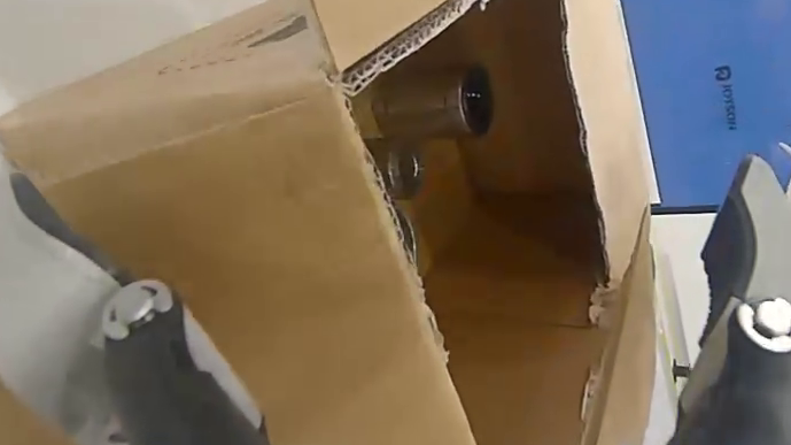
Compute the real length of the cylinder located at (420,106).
3.3 inches.

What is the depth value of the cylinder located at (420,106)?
14.3 inches.

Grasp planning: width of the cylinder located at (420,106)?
1.7 inches.

